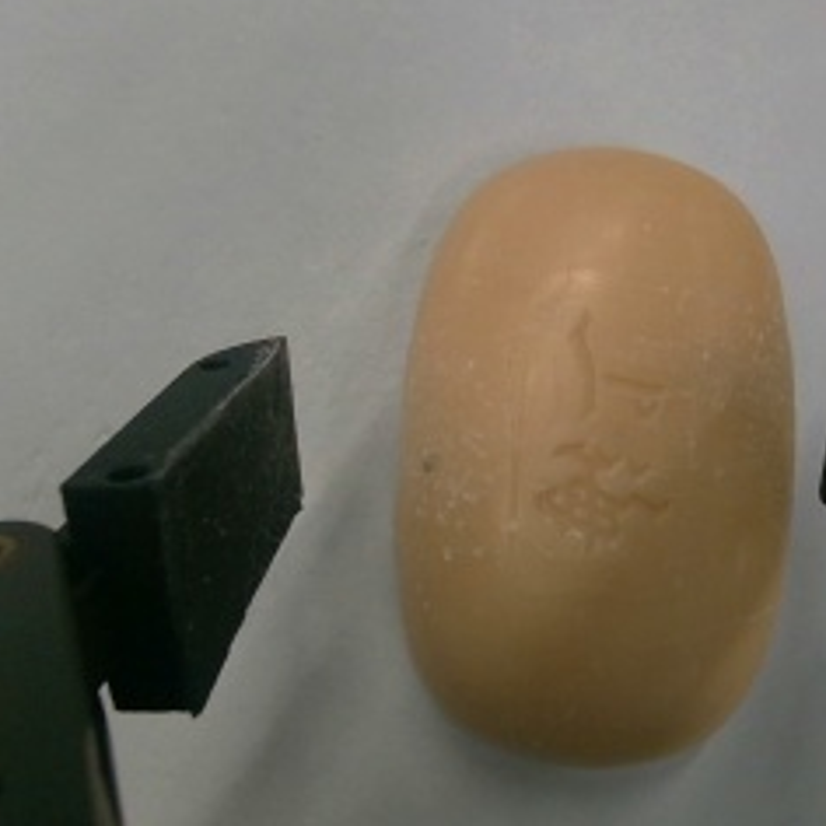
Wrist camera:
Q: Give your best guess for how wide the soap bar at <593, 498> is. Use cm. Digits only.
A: 5.4
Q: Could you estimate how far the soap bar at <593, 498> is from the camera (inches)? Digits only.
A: 4.0
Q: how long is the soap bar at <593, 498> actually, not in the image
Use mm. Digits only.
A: 90
